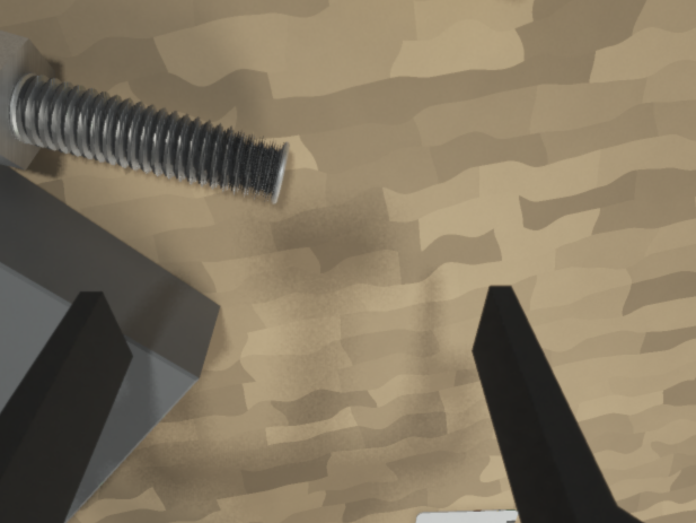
Need depth of the point at (x=636, y=180) from the camera. In inches, please. Answer in JSON. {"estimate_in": 6.8}
Please identify which of the point at (x=434, y=236) and the point at (x=52, y=328) is nearest the camera. Answer in JSON. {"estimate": "point at (x=52, y=328)"}
Need depth of the point at (x=288, y=104) from the camera. In inches, please. Answer in JSON. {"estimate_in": 5.8}
What's the z-distance of the bolt near (x=107, y=125) from the camera? In inches, please. Answer in JSON. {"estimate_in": 4.9}
Can you tell how far the point at (x=41, y=500) is from the camera? In inches, please. Answer in JSON. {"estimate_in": 3.2}
Where along the depth axis is the point at (x=397, y=514), counting from the camera? In inches, please. Answer in JSON. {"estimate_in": 9.3}
Now find how far the bolt near (x=107, y=125) is from the point at (x=434, y=236). In inches, please. Answer in JSON. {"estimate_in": 4.4}
The point at (x=52, y=328) from the point at (x=369, y=63), distance? In inches, please. Answer in JSON. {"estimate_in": 4.7}
